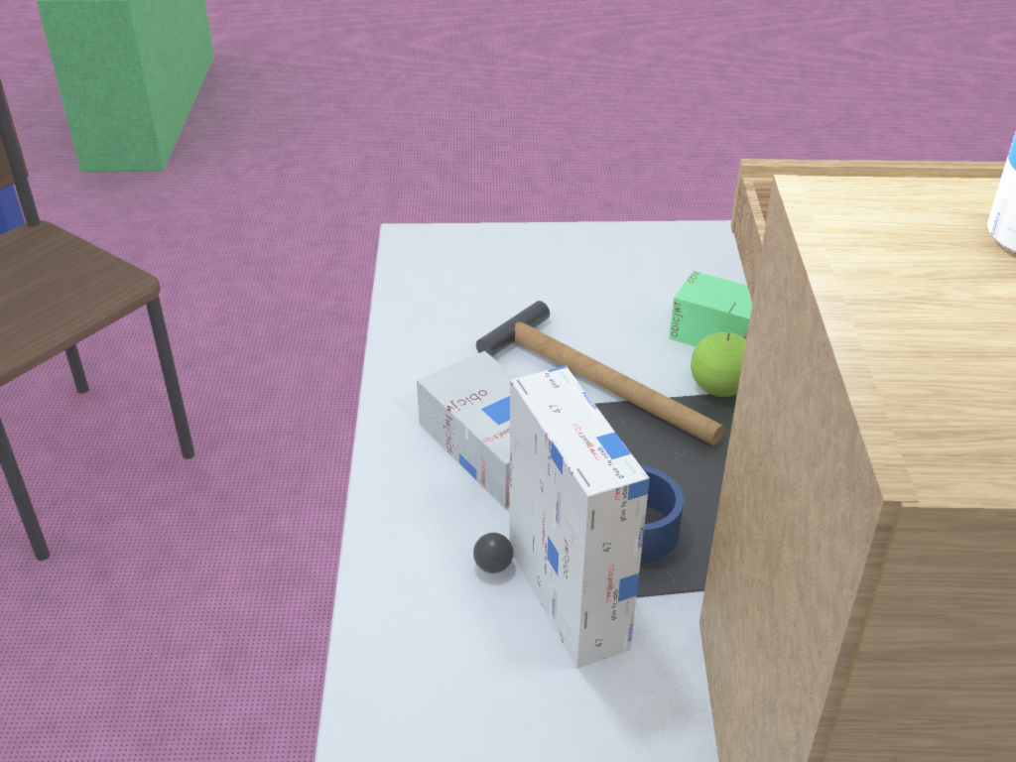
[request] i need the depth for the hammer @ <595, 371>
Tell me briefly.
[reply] Depth: 52.4 inches.
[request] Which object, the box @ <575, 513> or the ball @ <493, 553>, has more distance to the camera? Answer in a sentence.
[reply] The more distant is the ball.
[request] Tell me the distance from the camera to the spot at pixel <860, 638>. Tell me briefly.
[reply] Roughly 23.3 inches from the viewpoint.
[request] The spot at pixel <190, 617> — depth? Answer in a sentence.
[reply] Its depth is about 85.9 inches.
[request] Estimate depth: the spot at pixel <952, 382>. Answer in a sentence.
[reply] That's 23.6 inches.
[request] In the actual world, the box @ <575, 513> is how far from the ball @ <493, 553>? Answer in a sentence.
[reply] My estimate is 7.4 inches.
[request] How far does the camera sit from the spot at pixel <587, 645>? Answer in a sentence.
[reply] That's 40.0 inches.
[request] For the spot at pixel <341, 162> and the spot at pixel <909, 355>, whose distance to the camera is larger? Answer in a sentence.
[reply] The spot at pixel <341, 162> is further.
